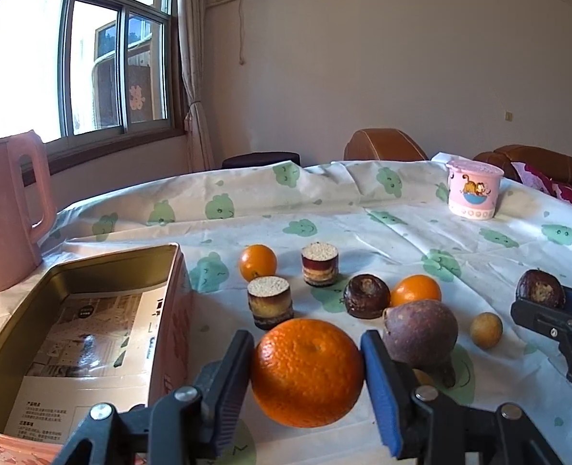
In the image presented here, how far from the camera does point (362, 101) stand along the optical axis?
2.289 meters

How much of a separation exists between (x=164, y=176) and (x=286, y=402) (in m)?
2.165

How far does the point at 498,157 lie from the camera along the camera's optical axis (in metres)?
1.979

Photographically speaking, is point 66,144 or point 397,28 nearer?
point 66,144

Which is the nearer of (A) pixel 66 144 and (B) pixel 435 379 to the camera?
(B) pixel 435 379

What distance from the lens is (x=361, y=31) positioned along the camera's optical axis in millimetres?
2041

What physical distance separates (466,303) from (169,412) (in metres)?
0.238

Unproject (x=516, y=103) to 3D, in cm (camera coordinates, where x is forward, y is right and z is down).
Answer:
(197.8, 215.8, -133.1)

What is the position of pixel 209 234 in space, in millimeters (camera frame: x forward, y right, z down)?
(383, -102, 2)

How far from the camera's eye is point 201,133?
88.68 inches

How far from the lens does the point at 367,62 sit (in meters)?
2.148

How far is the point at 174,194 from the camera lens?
0.440 m

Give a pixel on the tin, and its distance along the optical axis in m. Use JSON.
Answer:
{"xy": [74, 271], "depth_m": 0.242}

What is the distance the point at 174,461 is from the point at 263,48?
2745 mm

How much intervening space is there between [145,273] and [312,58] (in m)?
2.502

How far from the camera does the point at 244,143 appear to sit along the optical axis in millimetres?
2569

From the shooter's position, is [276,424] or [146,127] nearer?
[276,424]

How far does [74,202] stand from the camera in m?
1.162

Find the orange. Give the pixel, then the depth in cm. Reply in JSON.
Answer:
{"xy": [308, 372], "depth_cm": 9.2}
